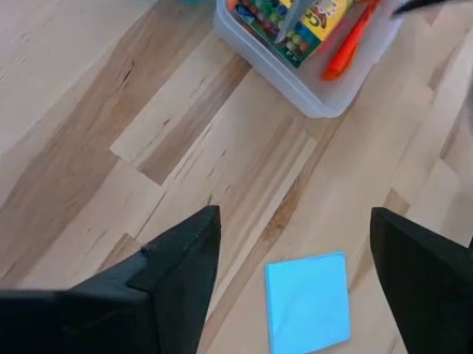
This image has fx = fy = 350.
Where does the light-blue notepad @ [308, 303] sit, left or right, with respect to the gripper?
Right, no doubt.
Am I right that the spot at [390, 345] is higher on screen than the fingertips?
No.
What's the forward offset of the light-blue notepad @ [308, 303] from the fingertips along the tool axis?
139 mm forward.
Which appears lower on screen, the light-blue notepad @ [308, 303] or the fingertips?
In the picture, the light-blue notepad @ [308, 303] appears lower than the fingertips.
